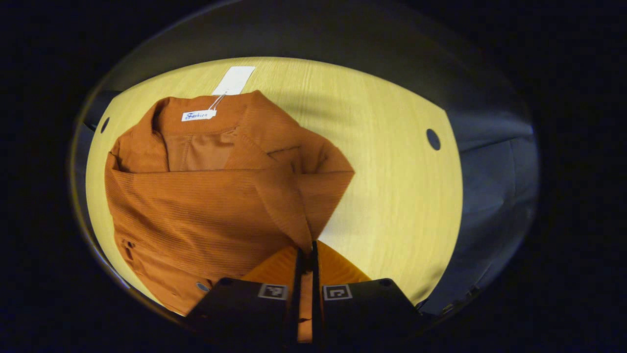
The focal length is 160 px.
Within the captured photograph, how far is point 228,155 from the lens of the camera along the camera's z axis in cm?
17.5

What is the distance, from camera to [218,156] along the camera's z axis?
17.4cm

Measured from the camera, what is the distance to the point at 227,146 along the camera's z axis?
0.581 feet

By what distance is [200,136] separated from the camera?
0.174 metres

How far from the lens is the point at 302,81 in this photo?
23.7cm

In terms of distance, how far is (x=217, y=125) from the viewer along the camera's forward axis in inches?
7.00

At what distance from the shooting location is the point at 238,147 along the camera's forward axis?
17.5 cm

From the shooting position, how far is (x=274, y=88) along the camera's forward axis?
22.9 centimetres

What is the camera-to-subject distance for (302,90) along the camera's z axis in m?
0.236

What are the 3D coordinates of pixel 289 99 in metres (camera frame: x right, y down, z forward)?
(-0.039, -0.155, 0.232)

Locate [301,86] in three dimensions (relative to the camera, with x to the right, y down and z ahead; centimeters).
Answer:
(-1.9, -19.2, 23.6)
